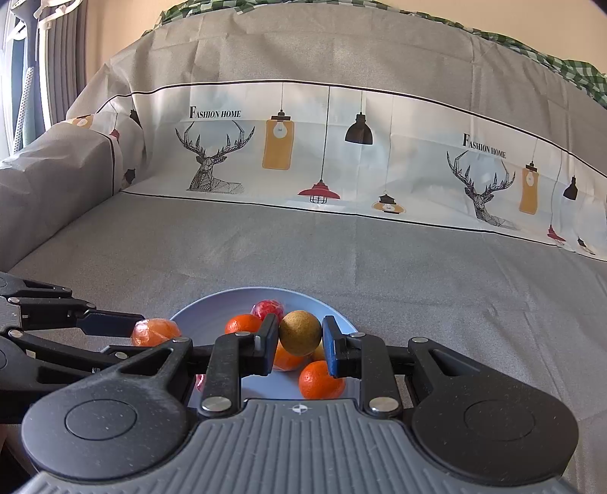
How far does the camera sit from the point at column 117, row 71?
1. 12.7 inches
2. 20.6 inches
2
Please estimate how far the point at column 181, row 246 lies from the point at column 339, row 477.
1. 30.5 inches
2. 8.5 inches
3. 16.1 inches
3
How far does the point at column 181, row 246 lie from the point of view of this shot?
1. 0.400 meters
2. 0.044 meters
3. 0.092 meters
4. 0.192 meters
1
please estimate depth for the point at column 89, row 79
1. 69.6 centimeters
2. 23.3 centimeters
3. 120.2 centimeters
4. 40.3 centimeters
1
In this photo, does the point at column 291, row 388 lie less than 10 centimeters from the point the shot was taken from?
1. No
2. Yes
1
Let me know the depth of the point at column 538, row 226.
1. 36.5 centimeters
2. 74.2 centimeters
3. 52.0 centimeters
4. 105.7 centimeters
3
